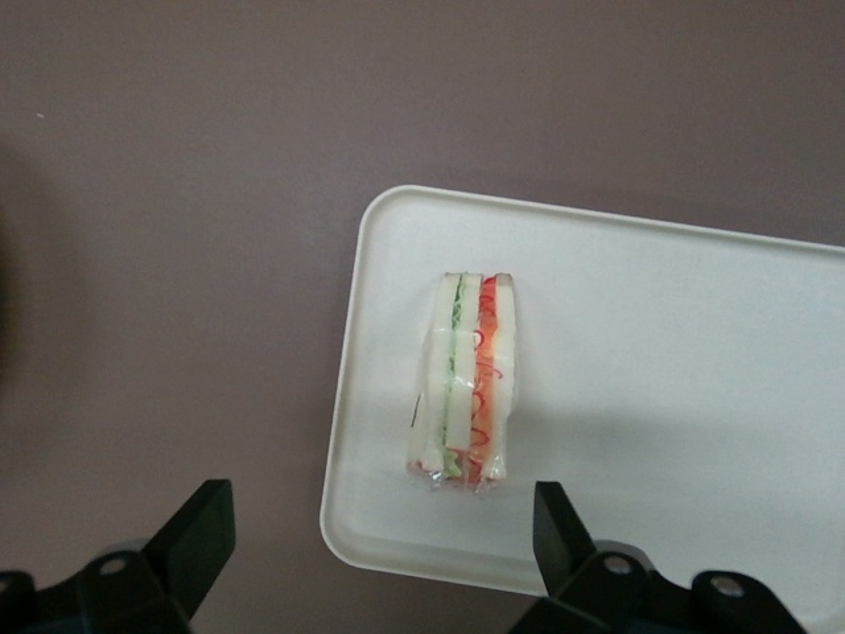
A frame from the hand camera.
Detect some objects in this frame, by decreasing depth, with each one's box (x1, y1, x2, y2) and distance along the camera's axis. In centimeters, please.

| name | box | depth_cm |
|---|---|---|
| white tray | [321, 186, 845, 631] | 35.0 |
| wrapped sandwich | [408, 273, 515, 489] | 27.2 |

